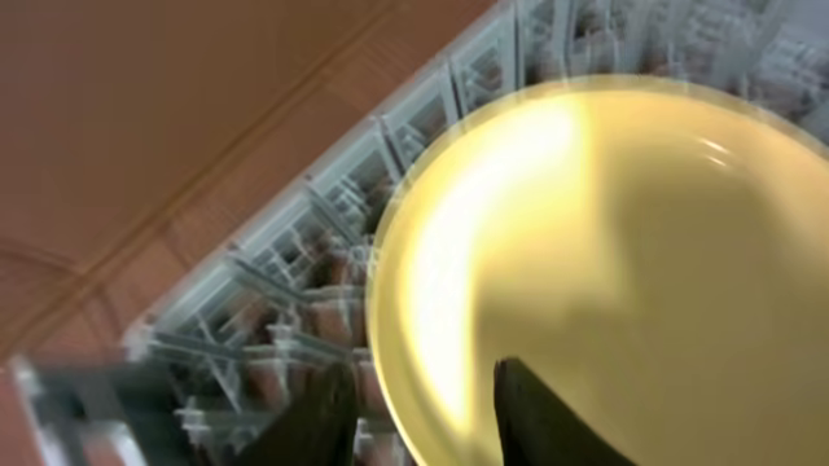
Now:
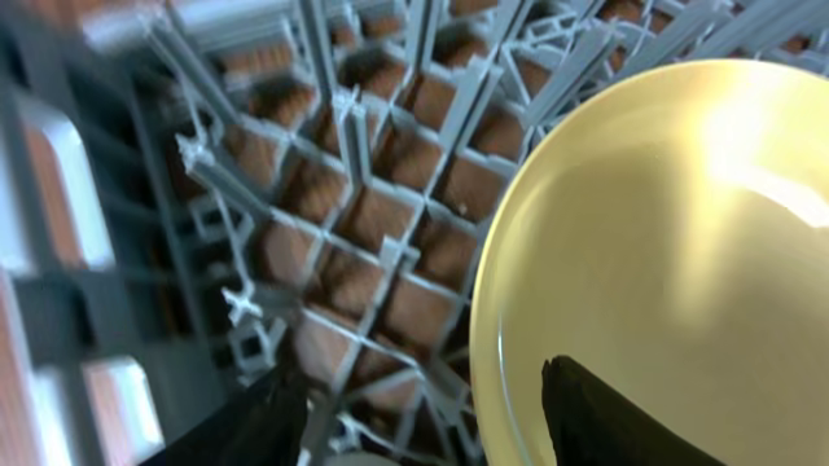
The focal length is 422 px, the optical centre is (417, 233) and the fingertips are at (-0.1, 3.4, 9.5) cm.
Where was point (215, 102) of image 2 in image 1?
[225, 352]
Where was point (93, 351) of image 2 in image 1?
out of view
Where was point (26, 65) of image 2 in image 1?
[83, 402]
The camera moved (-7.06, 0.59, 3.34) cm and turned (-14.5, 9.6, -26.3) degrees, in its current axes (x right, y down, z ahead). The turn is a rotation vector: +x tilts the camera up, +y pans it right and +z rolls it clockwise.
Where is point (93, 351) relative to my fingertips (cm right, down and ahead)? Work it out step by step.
Same point in image 1: out of view, so can't triangulate
Estimated depth ≈ 13.5 cm
Right of the camera = (x - centre x) × depth / focal length = (93 - 417) × 13.5 / 422 = -10.4 cm
Down from the camera = (y - centre y) × depth / focal length = (351 - 233) × 13.5 / 422 = 3.8 cm
From the fingertips = (right, down, depth) - fingertips = (-10.4, 3.8, 13.5) - (-0.1, 3.4, 9.5) = (-10.3, 0.4, 4.0) cm
If I closed now, would that point be between the fingertips? no
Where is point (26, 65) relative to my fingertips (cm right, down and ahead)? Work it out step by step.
Same point in image 1: (83, 402)
Lens distortion: small
Corrected for the turn = (83, 402) rotated by (14.5, -9.6, 26.3) degrees = (-63, 106)
Parallax in x = -63 - 26 = -89 px
Pixels from centre = -63 - 417 = -480 px
Depth = (focal length × move right - pixels from centre × move ahead) / parallax = (422 × (-7.06) - (-480) × 3.34) / (-89) = (-2979.32 - (-1603.2)) / (-89) = -1376.12 / (-89) = 15.5 cm
Right of the camera ≈ -14.5 cm
Down from the camera ≈ -6.3 cm
From the fingertips = (right, down, depth) - fingertips = (-14.5, -6.3, 15.5) - (-0.1, 3.4, 9.5) = (-14.4, -9.7, 6.0) cm
If I closed now, would that point be between the fingertips? no
